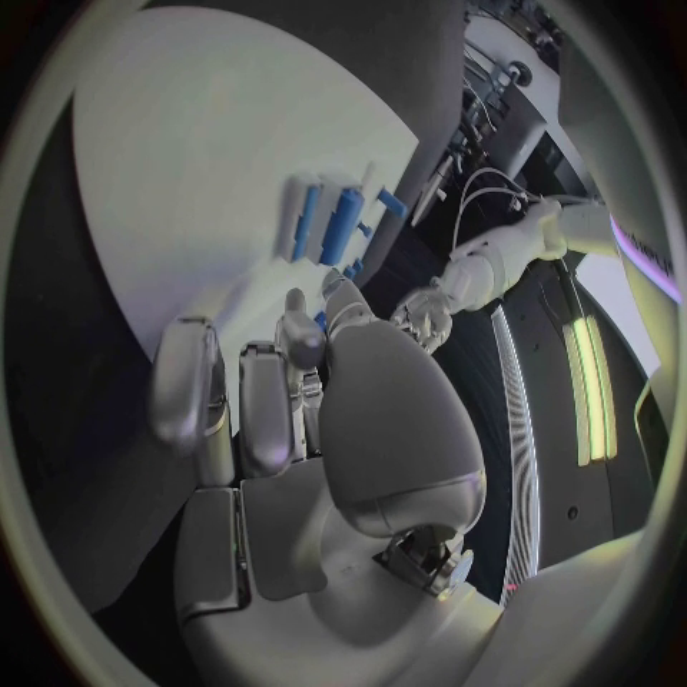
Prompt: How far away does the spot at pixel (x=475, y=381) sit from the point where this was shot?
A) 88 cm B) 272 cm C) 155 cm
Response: C)

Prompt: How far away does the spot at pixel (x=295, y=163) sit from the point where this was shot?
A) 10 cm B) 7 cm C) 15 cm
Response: A)

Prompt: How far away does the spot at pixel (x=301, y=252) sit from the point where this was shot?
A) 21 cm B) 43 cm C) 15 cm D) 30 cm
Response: C)

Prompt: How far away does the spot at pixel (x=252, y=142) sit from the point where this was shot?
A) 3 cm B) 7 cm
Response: B)

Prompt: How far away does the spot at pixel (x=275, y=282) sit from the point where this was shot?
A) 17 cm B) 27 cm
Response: A)

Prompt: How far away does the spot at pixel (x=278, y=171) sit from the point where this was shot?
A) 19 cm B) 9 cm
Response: B)

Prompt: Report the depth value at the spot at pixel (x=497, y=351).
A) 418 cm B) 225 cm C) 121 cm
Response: B)

